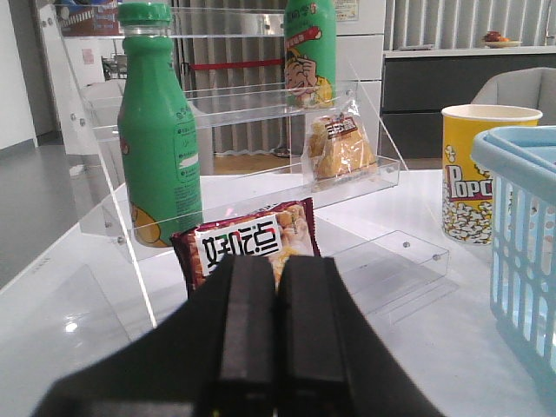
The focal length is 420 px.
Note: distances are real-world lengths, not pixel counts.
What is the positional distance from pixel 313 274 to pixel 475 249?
1.796 feet

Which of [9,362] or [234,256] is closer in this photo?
[234,256]

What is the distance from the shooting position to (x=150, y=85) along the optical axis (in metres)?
0.351

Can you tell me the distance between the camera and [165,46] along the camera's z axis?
0.349 m

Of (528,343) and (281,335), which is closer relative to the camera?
(281,335)

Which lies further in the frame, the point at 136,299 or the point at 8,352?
the point at 136,299

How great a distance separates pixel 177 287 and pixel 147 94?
25.4cm

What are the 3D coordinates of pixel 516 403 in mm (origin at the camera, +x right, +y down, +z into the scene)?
(185, 167, 334)

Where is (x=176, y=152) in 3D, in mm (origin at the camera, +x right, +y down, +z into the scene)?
(-87, -31, 364)

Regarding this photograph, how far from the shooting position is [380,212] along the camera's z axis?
71.8 cm

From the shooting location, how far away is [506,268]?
1.267ft

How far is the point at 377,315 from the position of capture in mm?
448

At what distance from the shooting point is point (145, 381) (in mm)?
63

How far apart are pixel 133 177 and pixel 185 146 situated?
5.3cm

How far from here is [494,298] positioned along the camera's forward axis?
0.418 metres

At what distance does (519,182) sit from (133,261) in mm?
298

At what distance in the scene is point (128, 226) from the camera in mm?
391

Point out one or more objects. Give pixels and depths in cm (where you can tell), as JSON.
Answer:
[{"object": "maroon-edged cracker packet", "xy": [252, 242], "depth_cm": 37.7}, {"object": "bread", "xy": [340, 148], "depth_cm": 50.4}, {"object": "popcorn cup", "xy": [478, 173]}]
